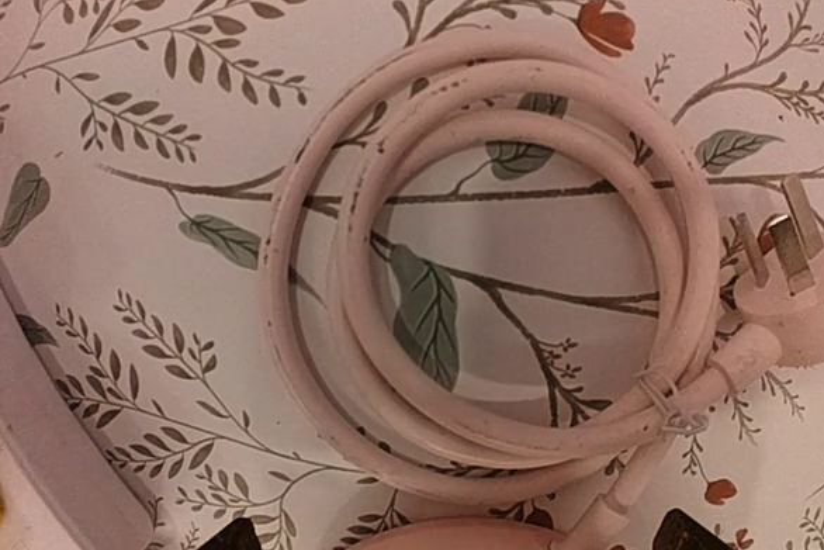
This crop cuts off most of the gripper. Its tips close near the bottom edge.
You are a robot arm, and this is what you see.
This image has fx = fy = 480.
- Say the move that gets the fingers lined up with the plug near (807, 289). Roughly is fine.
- The move is 0.08 m right and 0.05 m up.
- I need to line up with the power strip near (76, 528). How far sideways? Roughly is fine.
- 0.10 m left, roughly.
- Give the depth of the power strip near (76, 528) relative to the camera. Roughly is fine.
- Somewhere near 0.08 m.
